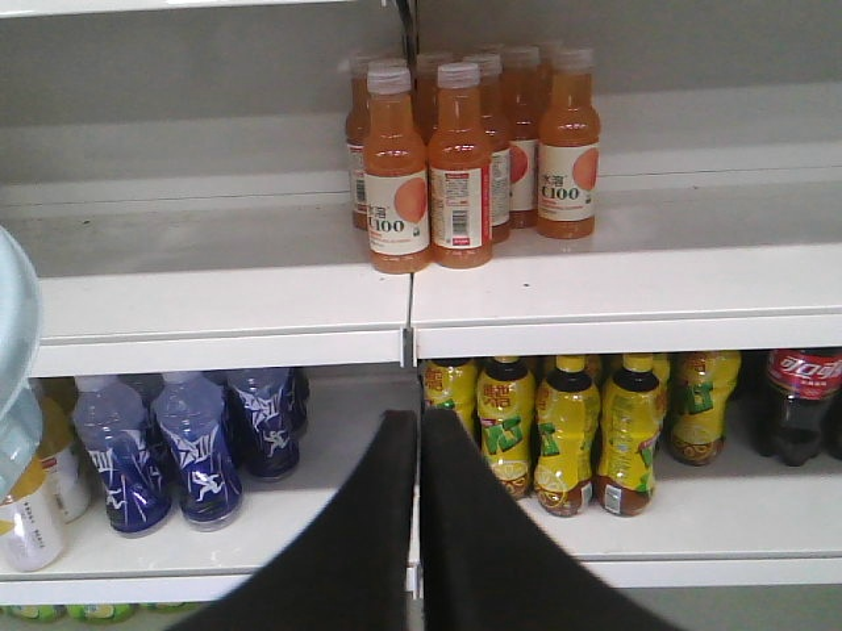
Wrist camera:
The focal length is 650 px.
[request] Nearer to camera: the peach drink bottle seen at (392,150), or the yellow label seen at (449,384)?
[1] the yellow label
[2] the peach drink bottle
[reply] 2
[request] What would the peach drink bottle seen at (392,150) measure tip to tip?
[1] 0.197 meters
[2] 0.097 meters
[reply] 1
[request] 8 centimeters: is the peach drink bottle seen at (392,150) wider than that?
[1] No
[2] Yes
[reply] 1
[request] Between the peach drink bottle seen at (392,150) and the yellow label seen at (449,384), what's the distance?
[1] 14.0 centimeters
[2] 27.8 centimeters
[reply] 2
